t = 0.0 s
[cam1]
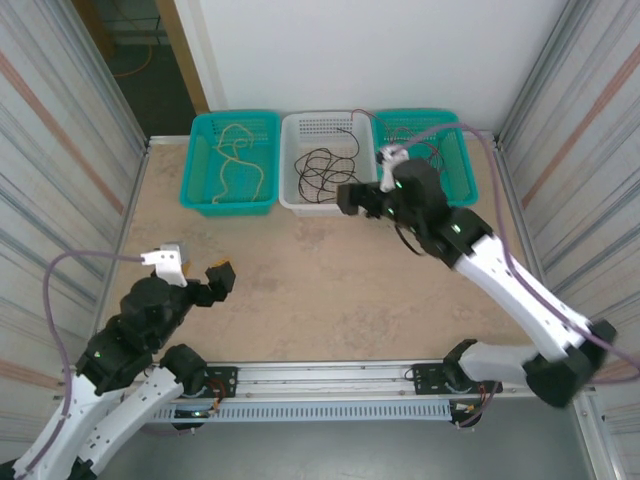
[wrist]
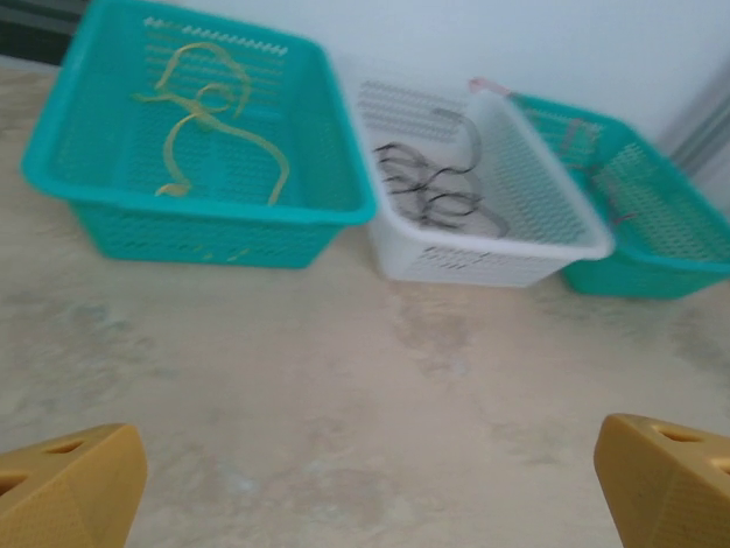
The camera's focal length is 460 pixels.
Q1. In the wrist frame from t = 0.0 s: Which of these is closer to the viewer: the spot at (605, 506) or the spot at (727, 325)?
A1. spot at (605, 506)

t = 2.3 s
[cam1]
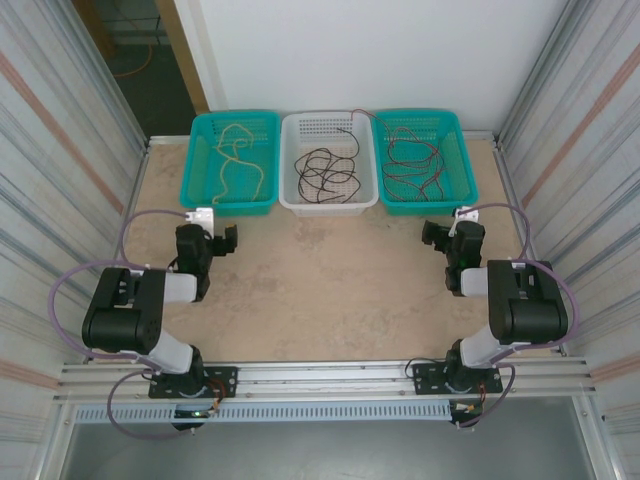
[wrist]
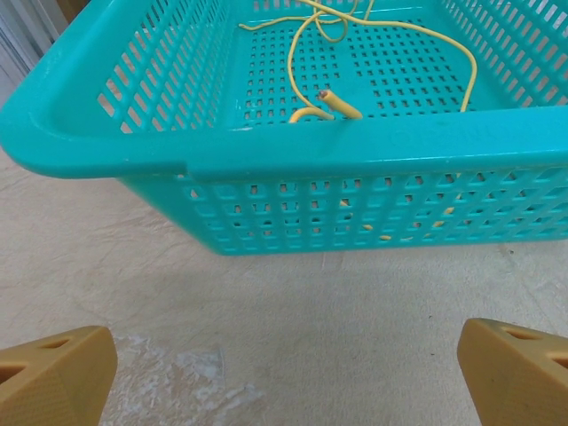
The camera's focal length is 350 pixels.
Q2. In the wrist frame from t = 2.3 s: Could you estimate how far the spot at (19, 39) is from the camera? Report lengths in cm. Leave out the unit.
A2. 38.8

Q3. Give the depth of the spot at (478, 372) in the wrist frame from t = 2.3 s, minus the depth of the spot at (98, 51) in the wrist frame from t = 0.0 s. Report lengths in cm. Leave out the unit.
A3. -36.3

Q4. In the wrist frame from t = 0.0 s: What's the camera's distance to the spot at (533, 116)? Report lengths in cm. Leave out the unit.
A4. 72.1

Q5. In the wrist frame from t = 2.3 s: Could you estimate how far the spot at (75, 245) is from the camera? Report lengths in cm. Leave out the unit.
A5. 20.2

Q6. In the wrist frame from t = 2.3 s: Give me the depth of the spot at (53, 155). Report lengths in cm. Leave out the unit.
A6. 8.8

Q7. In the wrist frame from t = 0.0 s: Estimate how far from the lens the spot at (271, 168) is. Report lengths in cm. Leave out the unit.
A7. 54.3

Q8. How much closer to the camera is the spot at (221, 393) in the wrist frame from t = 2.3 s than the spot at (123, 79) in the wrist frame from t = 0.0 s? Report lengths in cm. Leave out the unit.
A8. 37.9

